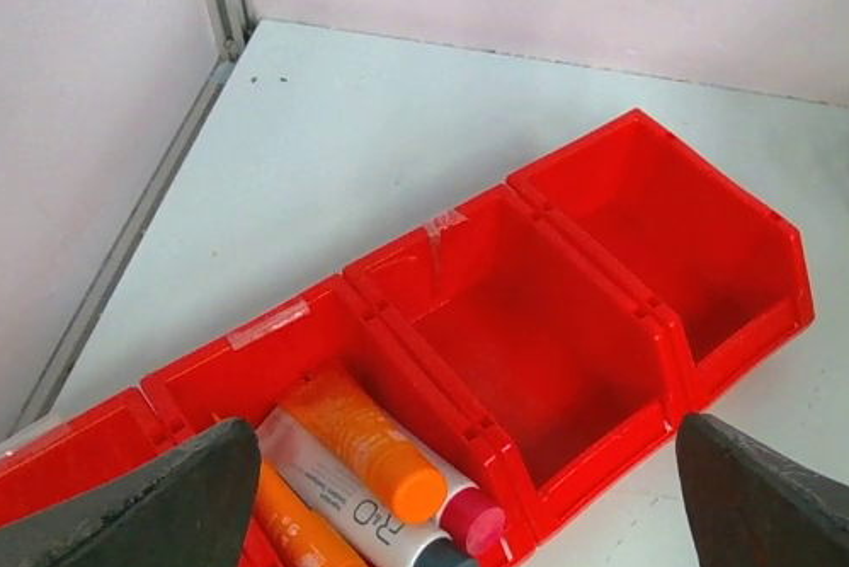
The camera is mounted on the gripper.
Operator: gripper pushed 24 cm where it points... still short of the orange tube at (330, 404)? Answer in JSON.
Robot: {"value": false}
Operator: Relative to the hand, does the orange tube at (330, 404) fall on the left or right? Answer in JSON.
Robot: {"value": "left"}
